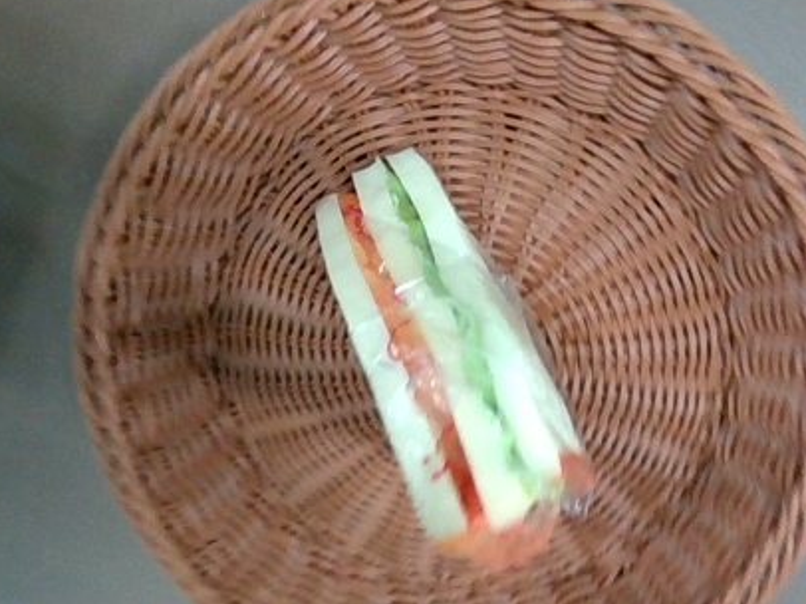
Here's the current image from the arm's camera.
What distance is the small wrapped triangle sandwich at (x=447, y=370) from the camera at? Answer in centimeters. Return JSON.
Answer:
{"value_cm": 23.1}
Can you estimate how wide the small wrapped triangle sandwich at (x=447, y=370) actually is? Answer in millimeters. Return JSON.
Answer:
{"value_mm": 50}
